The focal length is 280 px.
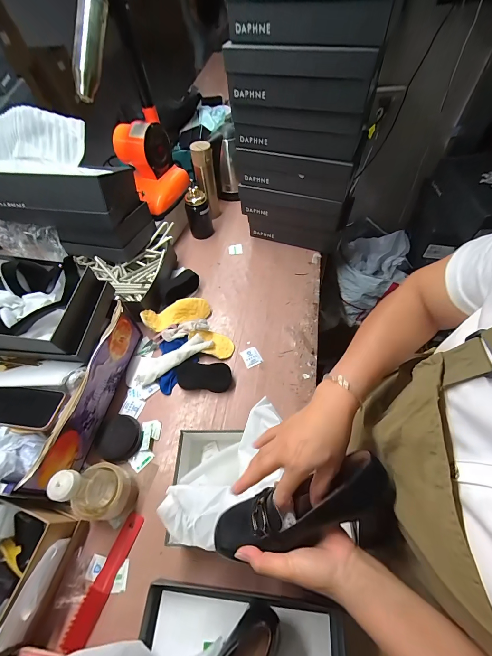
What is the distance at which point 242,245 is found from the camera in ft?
3.04

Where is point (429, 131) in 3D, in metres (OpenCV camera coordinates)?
(0.552, -0.592, 0.841)

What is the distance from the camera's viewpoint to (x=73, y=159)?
63.6 centimetres

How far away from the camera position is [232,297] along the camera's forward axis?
82.7cm

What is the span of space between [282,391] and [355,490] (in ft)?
1.13

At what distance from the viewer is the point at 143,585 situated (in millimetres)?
485

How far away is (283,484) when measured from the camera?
0.32m

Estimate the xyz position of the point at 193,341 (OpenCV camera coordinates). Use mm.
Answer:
(-133, 33, 706)

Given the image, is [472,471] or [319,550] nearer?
[472,471]

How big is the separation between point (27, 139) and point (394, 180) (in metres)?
1.07

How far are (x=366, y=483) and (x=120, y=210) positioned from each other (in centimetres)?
72.7

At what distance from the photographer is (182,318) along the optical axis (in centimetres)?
74.5

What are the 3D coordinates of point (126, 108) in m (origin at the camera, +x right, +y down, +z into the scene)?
(-0.427, -0.782, 0.992)

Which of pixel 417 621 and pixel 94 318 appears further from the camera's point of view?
pixel 94 318

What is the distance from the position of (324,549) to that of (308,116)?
76.1cm

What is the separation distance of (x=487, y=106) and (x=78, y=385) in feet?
4.25

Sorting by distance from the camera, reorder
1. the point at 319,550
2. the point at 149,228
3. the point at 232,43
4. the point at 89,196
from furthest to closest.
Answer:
the point at 149,228 > the point at 89,196 > the point at 232,43 > the point at 319,550

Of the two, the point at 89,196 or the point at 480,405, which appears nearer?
the point at 480,405

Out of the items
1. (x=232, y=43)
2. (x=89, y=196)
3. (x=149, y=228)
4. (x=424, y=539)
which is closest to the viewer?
(x=424, y=539)

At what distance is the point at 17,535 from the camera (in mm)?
485

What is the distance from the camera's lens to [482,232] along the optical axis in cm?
71.6

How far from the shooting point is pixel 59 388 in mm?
532

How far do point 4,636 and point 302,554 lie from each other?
44.3 centimetres
